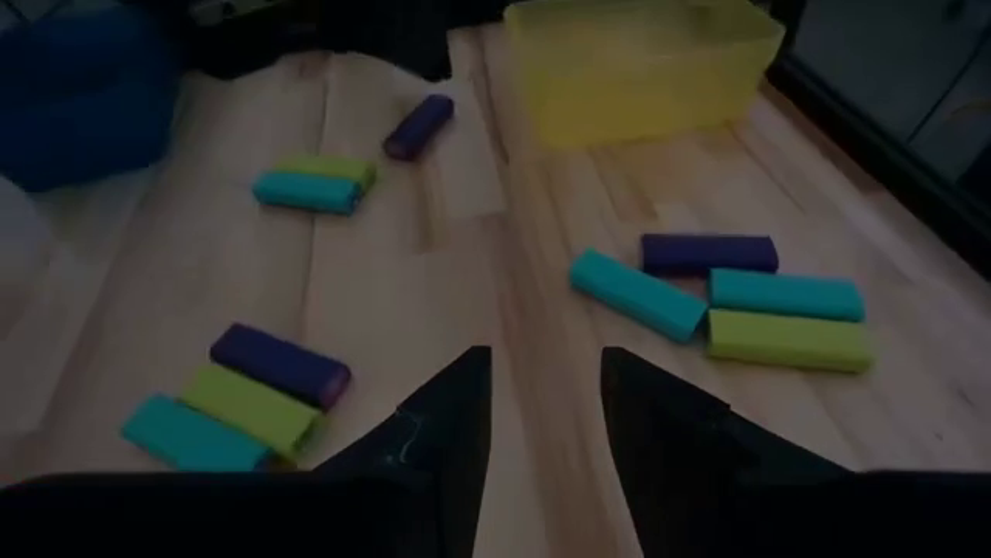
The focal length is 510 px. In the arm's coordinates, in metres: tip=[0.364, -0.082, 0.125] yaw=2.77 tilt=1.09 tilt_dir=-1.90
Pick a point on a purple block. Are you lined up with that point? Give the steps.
Purple block: pixel (678, 254)
Spot straight below the gripper: (550, 543)
Offset right in the picture ~ 0.082 m
Offset up in the picture ~ 0.149 m
Picture right, in the arm's axes = (cos(yaw), sin(yaw)) = (cos(2.77), sin(2.77)) = (-0.932, 0.363)
Picture up, in the arm's axes = (-sin(yaw), cos(yaw)) = (-0.363, -0.932)
Move = offset right * picture right + offset up * picture up = 0.082 * (-0.932, 0.363) + 0.149 * (-0.363, -0.932) = (-0.131, -0.109) m
Target = tip + move = (0.364, -0.082) + (-0.131, -0.109) = (0.233, -0.191) m
Length of the move = sqrt((-0.131)**2 + (-0.109)**2) = 0.170 m
Lined up (within 0.02 m)? 0.170 >= 0.02, so no
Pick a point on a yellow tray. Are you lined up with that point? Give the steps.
Yellow tray: pixel (641, 68)
Spot straight below the gripper: (550, 543)
Offset right in the picture ~ 0.079 m
Offset up in the picture ~ 0.280 m
Picture right, in the arm's axes = (cos(yaw), sin(yaw)) = (cos(2.77), sin(2.77)) = (-0.932, 0.363)
Picture up, in the arm's axes = (-sin(yaw), cos(yaw)) = (-0.363, -0.932)
Move = offset right * picture right + offset up * picture up = 0.079 * (-0.932, 0.363) + 0.280 * (-0.363, -0.932) = (-0.175, -0.232) m
Target = tip + move = (0.364, -0.082) + (-0.175, -0.232) = (0.189, -0.314) m
Length of the move = sqrt((-0.175)**2 + (-0.232)**2) = 0.291 m
Lined up (within 0.02 m)? 0.291 >= 0.02, so no
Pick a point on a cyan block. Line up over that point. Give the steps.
Cyan block: pixel (638, 295)
Spot straight below the gripper: (550, 543)
Offset right in the picture ~ 0.055 m
Offset up in the picture ~ 0.120 m
Picture right, in the arm's axes = (cos(yaw), sin(yaw)) = (cos(2.77), sin(2.77)) = (-0.932, 0.363)
Picture up, in the arm's axes = (-sin(yaw), cos(yaw)) = (-0.363, -0.932)
Move = offset right * picture right + offset up * picture up = 0.055 * (-0.932, 0.363) + 0.120 * (-0.363, -0.932) = (-0.095, -0.092) m
Target = tip + move = (0.364, -0.082) + (-0.095, -0.092) = (0.269, -0.174) m
Length of the move = sqrt((-0.095)**2 + (-0.092)**2) = 0.132 m
Already lined up (within 0.02 m)? 0.132 >= 0.02, so no
